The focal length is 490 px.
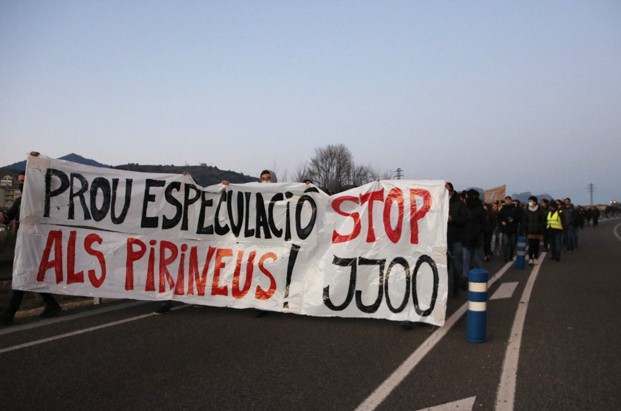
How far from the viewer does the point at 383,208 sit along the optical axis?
665cm

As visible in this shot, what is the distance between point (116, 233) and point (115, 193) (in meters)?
0.60

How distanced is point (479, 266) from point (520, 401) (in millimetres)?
7099

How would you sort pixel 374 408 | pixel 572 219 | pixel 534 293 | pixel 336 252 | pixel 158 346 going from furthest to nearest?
pixel 572 219, pixel 534 293, pixel 336 252, pixel 158 346, pixel 374 408

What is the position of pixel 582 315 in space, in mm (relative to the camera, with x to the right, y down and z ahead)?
(3942, 1604, 7009)

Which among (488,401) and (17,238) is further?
(17,238)

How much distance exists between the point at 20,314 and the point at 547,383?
23.3 ft

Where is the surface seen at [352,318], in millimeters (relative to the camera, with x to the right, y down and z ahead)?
(581, 1577, 6790)

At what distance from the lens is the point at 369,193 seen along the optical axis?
677cm

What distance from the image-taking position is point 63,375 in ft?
14.7

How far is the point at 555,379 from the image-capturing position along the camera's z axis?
436 cm

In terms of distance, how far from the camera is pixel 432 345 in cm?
554

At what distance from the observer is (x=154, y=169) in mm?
35104

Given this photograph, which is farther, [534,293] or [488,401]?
[534,293]

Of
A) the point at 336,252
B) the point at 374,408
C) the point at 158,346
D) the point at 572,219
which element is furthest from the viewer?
the point at 572,219

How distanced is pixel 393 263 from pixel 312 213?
136 cm

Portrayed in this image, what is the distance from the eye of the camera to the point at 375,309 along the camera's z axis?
20.9 feet

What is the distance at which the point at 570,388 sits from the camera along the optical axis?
162 inches

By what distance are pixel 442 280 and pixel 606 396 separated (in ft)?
7.80

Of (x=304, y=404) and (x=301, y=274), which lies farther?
(x=301, y=274)

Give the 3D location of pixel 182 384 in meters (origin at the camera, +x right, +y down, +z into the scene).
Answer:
(-1.11, 1.56, 4.25)

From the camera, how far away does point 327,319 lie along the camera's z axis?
6805 millimetres

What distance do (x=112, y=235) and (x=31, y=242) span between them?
1.13 metres
